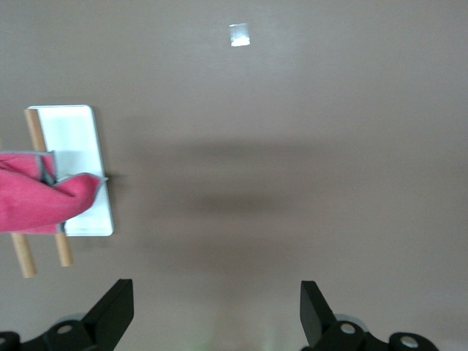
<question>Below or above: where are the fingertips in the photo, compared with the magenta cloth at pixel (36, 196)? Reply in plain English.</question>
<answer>The fingertips appear below the magenta cloth at pixel (36, 196) in the photo.</answer>
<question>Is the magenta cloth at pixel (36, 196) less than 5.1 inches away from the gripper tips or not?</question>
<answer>No</answer>
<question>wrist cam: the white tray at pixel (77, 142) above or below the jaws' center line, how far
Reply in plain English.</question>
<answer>According to the wrist camera, the white tray sits relative to the claw's center line at 3.7 inches up.</answer>
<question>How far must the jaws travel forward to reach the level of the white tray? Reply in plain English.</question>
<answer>In the pointing direction, the distance still to close between the jaws and the white tray is 13.0 inches.</answer>
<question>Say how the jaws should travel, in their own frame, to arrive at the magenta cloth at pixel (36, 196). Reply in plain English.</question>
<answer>In gripper coordinates, the offset from the fingertips to the magenta cloth at pixel (36, 196) is 9.8 inches left, 0.9 inches up and 7.9 inches forward.</answer>
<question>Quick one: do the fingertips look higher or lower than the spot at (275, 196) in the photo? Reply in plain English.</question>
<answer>The fingertips are lower in the photo.</answer>
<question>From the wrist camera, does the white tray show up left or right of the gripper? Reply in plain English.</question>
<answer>With respect to the fingers, the white tray is located on the left.</answer>
